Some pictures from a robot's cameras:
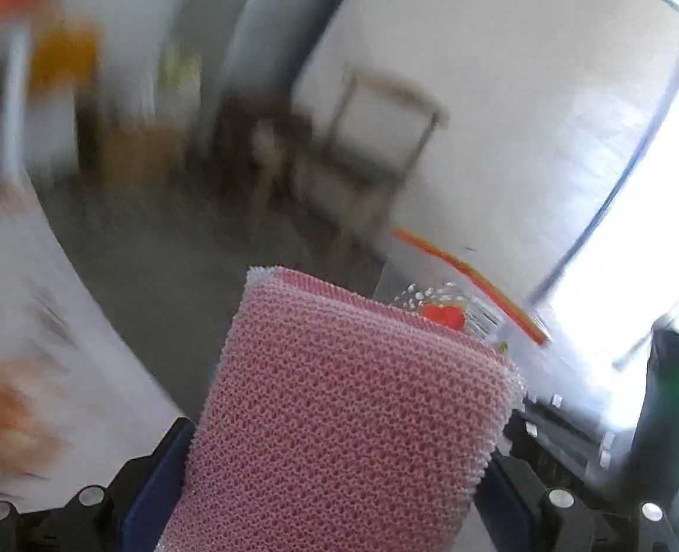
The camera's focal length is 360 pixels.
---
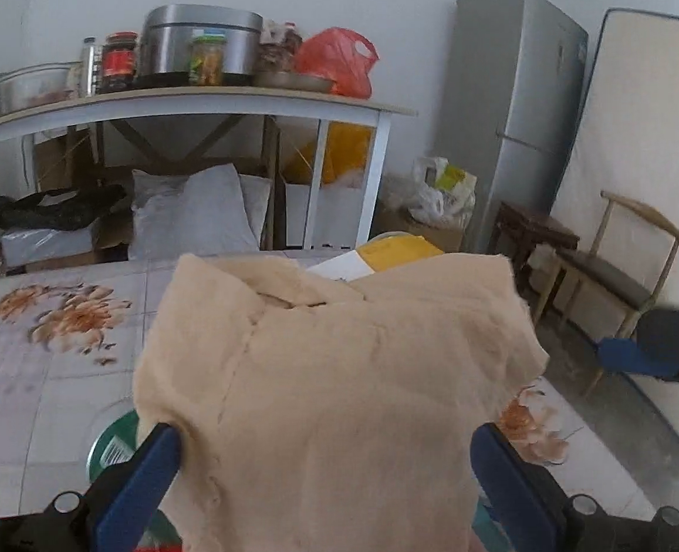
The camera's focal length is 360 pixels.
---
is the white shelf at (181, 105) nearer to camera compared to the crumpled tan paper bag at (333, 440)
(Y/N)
N
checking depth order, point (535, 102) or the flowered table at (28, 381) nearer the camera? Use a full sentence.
From the camera's viewpoint, the closer of point (535, 102) and the flowered table at (28, 381) is the flowered table at (28, 381).
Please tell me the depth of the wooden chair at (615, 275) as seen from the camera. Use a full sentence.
The distance from the camera to the wooden chair at (615, 275) is 1.08 meters.
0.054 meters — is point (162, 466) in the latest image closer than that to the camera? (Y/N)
N
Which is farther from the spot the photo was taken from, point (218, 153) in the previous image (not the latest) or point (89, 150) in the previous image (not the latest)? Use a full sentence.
Comparing point (89, 150) in the previous image (not the latest) and point (218, 153) in the previous image (not the latest), the more distant object is point (218, 153) in the previous image (not the latest).
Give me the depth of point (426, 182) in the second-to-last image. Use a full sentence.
Point (426, 182) in the second-to-last image appears at a camera distance of 1.39 meters.
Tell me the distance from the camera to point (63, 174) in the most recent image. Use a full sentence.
From the lens, point (63, 174) in the most recent image is about 1.14 meters away.
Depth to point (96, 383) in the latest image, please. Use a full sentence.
The camera sees point (96, 383) in the latest image at a depth of 0.25 meters.
